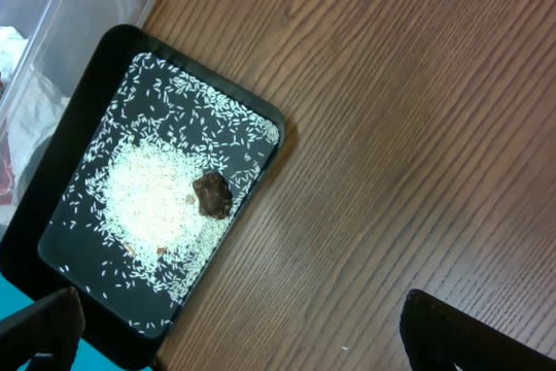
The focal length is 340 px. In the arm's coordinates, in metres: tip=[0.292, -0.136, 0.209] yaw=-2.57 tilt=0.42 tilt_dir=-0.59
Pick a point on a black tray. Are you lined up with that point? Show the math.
Black tray: pixel (49, 235)
Where the gripper would land: (281, 211)
Offset right in the image ≈ -0.247 m
Offset up in the image ≈ -0.035 m
Image right, in the arm's axes = (cos(yaw), sin(yaw)) = (cos(-2.57), sin(-2.57)) = (-0.841, -0.541)
Image up, in the arm's axes = (-sin(yaw), cos(yaw)) = (0.541, -0.841)
Move = offset right × image right + offset up × image up = -0.247 × (-0.841, -0.541) + (-0.035) × (0.541, -0.841) = (0.189, 0.163) m
Target = tip + move = (0.292, -0.136) + (0.189, 0.163) = (0.481, 0.027) m
Length of the move = √(0.189² + 0.163²) = 0.250 m
Lined up (within 0.02 m)? 0.250 ≥ 0.02, so no
